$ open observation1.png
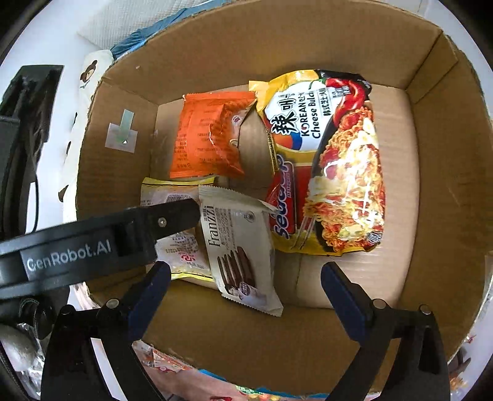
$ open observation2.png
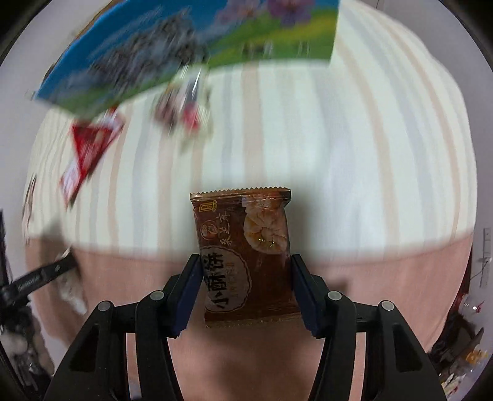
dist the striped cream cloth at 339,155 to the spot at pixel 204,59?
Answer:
Roughly 5.8 inches
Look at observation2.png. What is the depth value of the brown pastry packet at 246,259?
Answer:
Roughly 4.3 inches
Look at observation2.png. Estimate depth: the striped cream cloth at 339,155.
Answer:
Roughly 4.8 inches
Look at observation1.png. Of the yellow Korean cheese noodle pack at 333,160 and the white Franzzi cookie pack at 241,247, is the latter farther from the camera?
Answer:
Yes
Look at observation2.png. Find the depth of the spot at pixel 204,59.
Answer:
Roughly 5.3 inches
